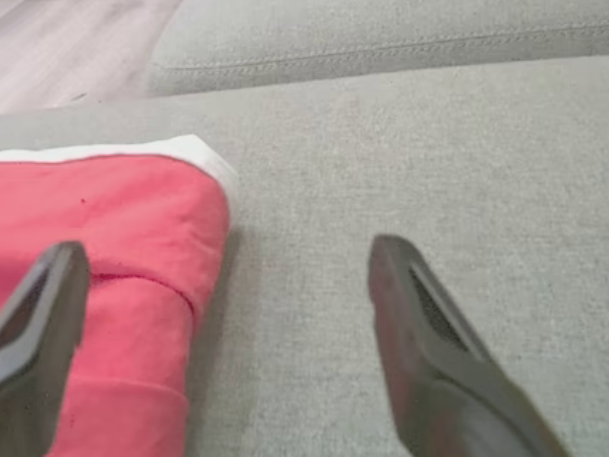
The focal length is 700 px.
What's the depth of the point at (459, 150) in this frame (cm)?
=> 32 centimeters
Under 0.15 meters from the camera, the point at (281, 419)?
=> No
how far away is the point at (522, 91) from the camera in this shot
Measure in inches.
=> 15 inches
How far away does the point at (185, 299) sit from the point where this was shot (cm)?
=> 21 centimeters
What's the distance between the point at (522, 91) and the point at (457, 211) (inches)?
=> 5 inches
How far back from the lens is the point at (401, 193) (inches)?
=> 12 inches
